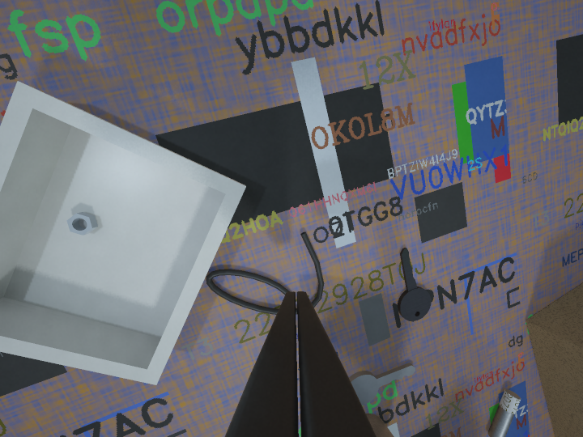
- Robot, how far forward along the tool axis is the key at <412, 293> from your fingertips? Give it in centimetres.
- Around 4.1 cm forward.
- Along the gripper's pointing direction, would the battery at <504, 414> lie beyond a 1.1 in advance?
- Yes.
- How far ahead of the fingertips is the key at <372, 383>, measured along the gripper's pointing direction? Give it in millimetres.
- Estimated 29 mm.
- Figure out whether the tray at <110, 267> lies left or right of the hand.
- left
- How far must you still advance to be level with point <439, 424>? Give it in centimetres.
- 4.2 cm more.
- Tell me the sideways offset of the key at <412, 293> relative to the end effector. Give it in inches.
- Around 3.3 in to the right.
